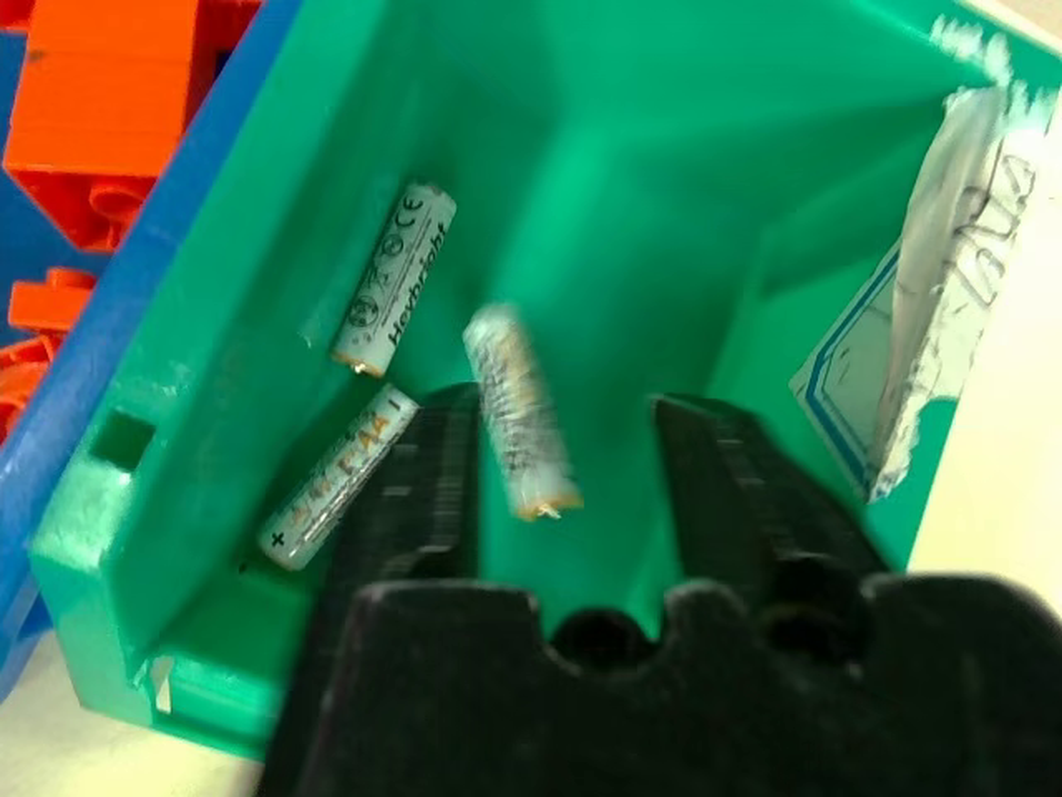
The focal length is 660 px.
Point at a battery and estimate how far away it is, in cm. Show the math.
Position in the image: (407, 249)
Endpoints: (355, 369), (435, 188)
Size in the image = sqrt((435 - 355)^2 + (369 - 188)^2) = 198 px
Actual size ≈ 4.6 cm
Distance from the camera = focal length * actual size / size in the image = 660 * 4.6 / 198 = 15.3 cm
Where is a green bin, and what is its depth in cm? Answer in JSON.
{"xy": [588, 166], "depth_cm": 17.5}
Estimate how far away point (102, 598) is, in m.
0.084
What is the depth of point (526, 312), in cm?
17.4
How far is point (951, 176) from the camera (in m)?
0.117
